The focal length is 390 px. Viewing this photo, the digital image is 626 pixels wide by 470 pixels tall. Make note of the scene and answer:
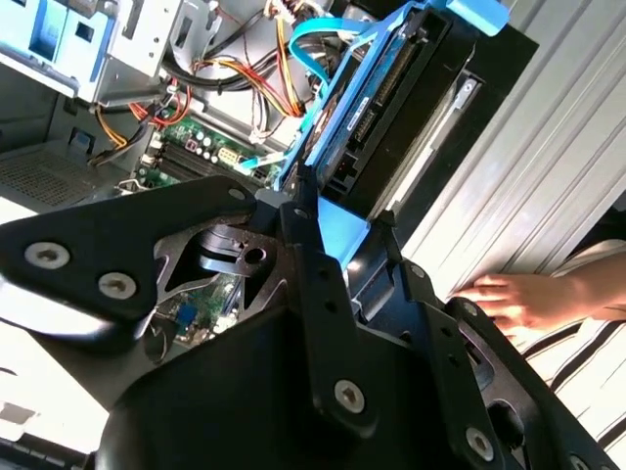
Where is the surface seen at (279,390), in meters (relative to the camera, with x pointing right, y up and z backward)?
(-0.006, -0.027, -0.067)

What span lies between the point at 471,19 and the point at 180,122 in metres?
0.354

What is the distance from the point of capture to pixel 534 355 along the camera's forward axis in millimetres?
623

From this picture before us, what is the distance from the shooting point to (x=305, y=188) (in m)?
0.135

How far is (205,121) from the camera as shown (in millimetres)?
424

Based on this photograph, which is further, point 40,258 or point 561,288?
point 561,288

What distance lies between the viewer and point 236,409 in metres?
0.061

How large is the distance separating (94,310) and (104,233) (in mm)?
20

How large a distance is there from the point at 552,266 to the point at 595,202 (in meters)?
0.093

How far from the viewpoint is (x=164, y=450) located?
0.168 feet

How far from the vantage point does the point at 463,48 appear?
13.1 centimetres

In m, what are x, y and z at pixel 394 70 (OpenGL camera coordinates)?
(0.029, 0.057, -0.134)

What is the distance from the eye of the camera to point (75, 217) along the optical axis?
0.248 feet

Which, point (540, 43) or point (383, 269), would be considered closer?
point (383, 269)

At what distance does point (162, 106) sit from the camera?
0.397 m

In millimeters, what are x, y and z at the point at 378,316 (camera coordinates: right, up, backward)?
(21, -26, -121)

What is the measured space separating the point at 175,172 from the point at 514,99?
1.255 ft

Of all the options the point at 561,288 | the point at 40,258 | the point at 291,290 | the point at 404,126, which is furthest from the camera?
the point at 561,288

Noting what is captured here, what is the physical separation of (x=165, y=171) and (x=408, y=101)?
1.165 ft

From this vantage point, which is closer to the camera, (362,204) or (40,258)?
(40,258)

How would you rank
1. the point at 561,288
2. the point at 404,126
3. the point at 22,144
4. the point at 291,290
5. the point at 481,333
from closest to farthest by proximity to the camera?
the point at 291,290, the point at 481,333, the point at 404,126, the point at 22,144, the point at 561,288

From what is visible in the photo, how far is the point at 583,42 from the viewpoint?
1.309 feet

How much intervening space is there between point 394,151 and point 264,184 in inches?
12.27
